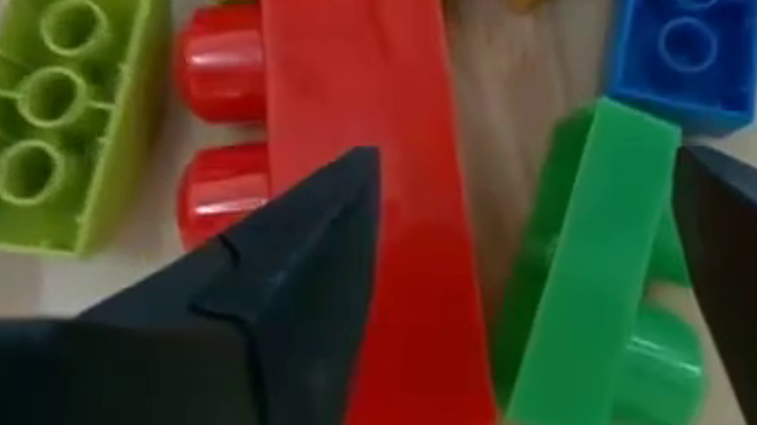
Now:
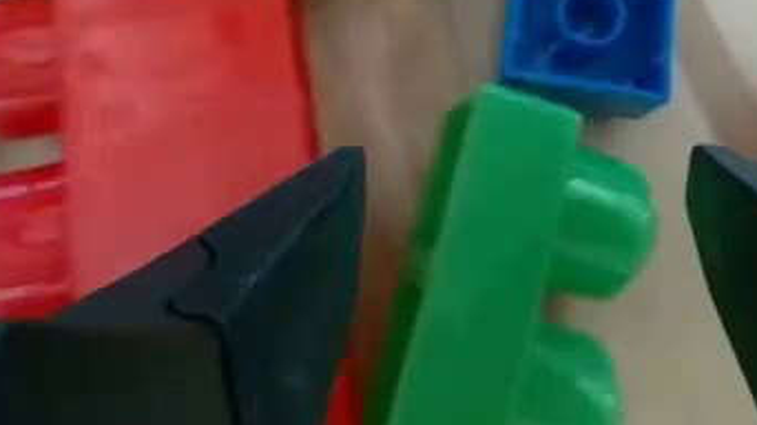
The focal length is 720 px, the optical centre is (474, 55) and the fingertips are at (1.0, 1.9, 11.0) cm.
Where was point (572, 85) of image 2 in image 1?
[669, 103]
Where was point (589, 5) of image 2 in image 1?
[685, 38]
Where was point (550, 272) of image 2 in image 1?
[650, 263]
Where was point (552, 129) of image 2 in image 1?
[656, 139]
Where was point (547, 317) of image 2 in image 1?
[646, 302]
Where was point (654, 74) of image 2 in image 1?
[741, 98]
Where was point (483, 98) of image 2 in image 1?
[599, 109]
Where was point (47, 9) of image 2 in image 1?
[252, 21]
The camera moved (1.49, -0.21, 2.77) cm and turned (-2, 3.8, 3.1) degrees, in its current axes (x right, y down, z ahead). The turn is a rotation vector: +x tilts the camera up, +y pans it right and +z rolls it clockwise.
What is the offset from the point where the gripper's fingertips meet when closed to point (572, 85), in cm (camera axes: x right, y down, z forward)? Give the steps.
Match in image 1: (669, 103)
Lens distortion: small
Without the rotation = (669, 103) rotated by (2, -3.8, -3.1) degrees = (620, 68)
Disparity in x = 620 - 572 = 48 px
Pixels from centre = 620 - 474 = 146 px
Depth = (focal length × move right - pixels from centre × move ahead) / disparity = (720 × 1.49 - 146 × 2.77) / 48 = (1072.8 - 404.42) / 48 = 668.38 / 48 = 13.9 cm
Right of the camera = (x - centre x) × depth / focal length = (572 - 474) × 13.9 / 720 = 1.9 cm
Down from the camera = (y - centre y) × depth / focal length = (85 - 55) × 13.9 / 720 = 0.6 cm
Offset = (right, down, depth) - fingertips = (1.9, 0.6, 13.9) - (1.0, 1.9, 11.0) = (0.9, -1.3, 2.9) cm
Between the fingers? no
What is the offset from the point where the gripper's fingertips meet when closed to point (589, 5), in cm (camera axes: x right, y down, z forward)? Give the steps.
Match in image 1: (685, 38)
Lens distortion: small
Without the rotation = (685, 38) rotated by (2, -3.8, -3.1) degrees = (633, 3)
Disparity in x = 633 - 589 = 44 px
Pixels from centre = 633 - 474 = 159 px
Depth = (focal length × move right - pixels from centre × move ahead) / disparity = (720 × 1.49 - 159 × 2.77) / 44 = (1072.8 - 440.43) / 44 = 632.37 / 44 = 14.4 cm
Right of the camera = (x - centre x) × depth / focal length = (589 - 474) × 14.4 / 720 = 2.3 cm
Down from the camera = (y - centre y) × depth / focal length = (5 - 55) × 14.4 / 720 = -1.0 cm
Offset = (right, down, depth) - fingertips = (2.3, -1.0, 14.4) - (1.0, 1.9, 11.0) = (1.3, -2.9, 3.4) cm
Between the fingers? no
